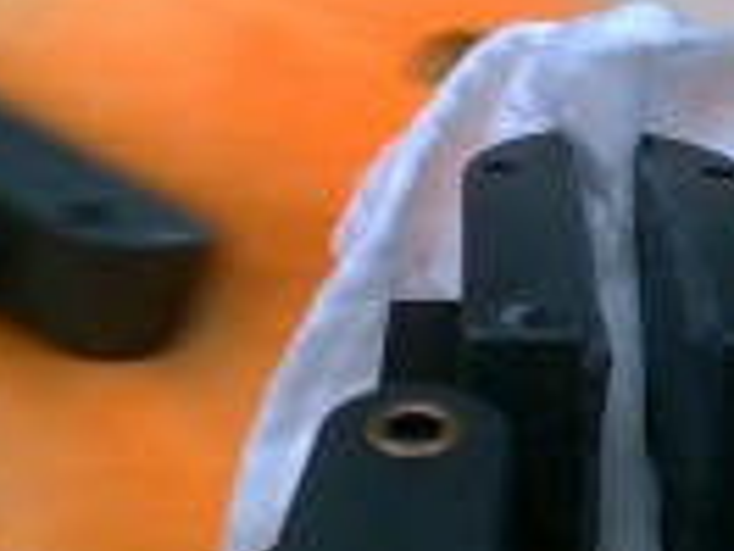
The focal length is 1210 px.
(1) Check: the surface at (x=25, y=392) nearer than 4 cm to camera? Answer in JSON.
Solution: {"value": false}
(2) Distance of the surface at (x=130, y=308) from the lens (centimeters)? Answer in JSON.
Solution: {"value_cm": 9.9}
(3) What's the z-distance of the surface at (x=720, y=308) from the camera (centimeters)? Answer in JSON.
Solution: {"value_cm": 7.4}
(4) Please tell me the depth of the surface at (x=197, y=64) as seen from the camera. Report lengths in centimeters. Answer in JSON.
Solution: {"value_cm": 11.3}
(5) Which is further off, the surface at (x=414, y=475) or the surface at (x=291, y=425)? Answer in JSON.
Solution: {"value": "surface at (x=291, y=425)"}
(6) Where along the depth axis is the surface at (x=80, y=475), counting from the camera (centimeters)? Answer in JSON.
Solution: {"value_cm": 10.4}
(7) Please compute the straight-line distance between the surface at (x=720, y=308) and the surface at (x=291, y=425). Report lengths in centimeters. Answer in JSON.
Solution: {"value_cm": 3.7}
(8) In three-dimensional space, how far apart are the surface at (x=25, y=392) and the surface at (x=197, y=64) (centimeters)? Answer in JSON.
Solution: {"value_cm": 3.3}
